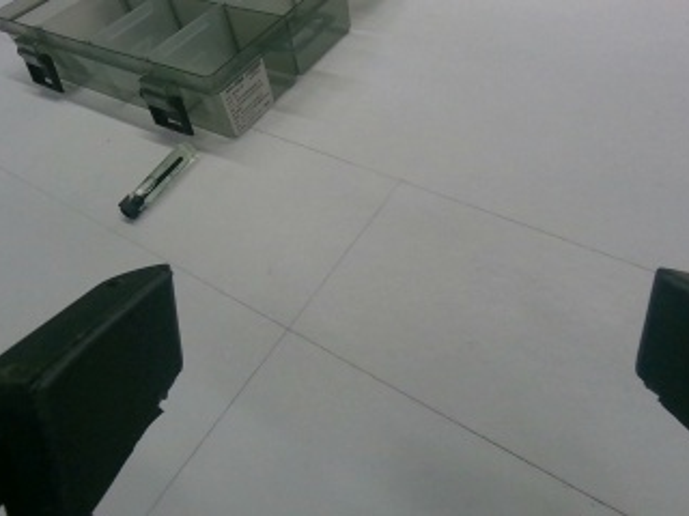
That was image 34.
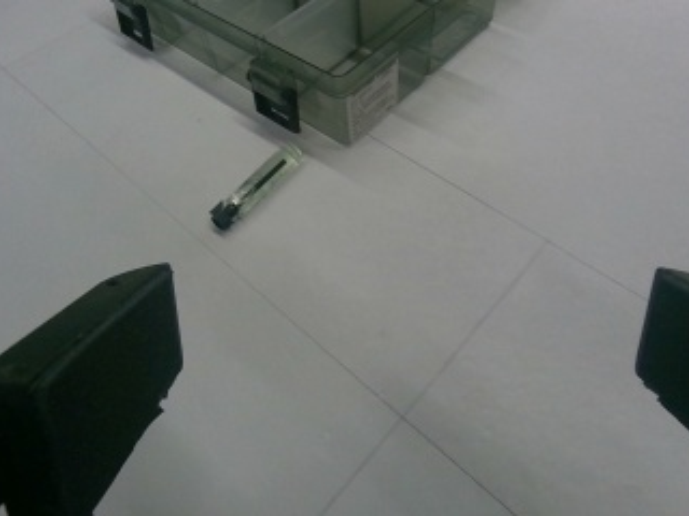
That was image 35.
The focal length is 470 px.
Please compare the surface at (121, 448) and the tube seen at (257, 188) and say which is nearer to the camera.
The surface at (121, 448).
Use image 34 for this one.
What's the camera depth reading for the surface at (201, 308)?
Around 20.4 centimetres.
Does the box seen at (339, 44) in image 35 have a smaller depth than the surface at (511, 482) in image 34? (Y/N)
N.
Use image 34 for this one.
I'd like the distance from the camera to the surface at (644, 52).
Around 26.7 centimetres.
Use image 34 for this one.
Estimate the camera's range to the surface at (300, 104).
Around 27.8 centimetres.
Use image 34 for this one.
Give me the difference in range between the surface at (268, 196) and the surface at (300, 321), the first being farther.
Around 4.4 centimetres.
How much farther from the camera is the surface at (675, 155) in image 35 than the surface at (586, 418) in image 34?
4.8 centimetres.
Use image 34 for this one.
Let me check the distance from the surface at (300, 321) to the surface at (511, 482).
Around 9.7 centimetres.
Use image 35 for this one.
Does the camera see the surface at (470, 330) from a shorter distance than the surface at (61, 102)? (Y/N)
Y.
